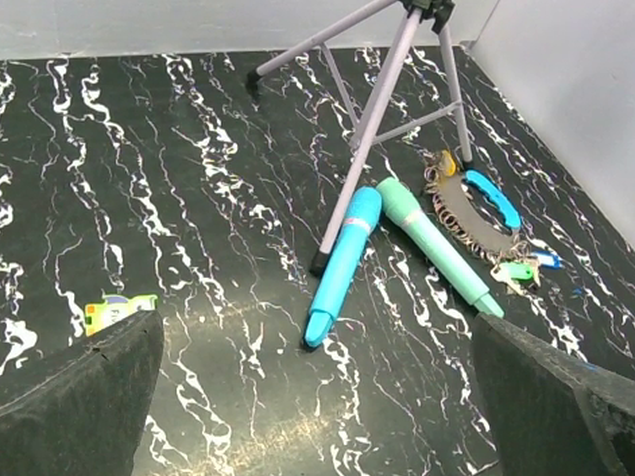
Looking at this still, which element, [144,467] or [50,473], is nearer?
[50,473]

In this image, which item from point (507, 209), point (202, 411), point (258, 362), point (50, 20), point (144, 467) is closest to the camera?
point (144, 467)

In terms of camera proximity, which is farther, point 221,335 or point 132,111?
point 132,111

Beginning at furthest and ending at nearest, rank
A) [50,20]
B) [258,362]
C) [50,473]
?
[50,20]
[258,362]
[50,473]

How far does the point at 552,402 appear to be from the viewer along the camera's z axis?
9.7 centimetres

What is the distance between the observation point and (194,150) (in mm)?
710

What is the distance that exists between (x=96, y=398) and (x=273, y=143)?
0.673m

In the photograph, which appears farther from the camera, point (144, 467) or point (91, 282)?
point (91, 282)

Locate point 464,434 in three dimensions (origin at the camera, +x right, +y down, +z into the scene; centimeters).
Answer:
(16.1, 21.6, 56.7)

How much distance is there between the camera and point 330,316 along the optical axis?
1.901ft

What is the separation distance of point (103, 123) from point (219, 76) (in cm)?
20.1

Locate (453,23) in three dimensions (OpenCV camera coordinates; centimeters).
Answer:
(26.6, -41.8, 104.2)

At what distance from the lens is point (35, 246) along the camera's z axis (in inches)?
22.19

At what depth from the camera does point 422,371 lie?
1.971 ft

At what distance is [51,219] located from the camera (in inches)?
23.16

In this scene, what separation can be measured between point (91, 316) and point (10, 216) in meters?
0.163

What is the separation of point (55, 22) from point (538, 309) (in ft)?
2.465

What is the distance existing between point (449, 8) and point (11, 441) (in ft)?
1.965

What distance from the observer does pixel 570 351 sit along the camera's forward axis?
26.77 inches

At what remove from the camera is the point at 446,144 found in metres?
0.870

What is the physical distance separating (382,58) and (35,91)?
57.4cm

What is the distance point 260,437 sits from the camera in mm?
506

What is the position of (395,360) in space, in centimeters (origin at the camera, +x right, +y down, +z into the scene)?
(9.0, 14.1, 60.0)
